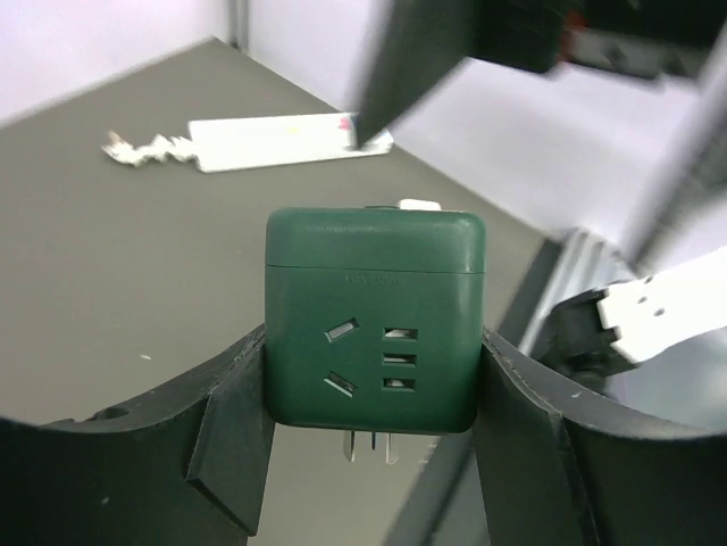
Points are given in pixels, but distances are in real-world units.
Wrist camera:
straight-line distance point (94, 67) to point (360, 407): 784 mm
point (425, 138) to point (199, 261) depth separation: 232 mm
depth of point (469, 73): 673 mm
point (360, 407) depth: 109 mm
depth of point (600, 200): 691 mm
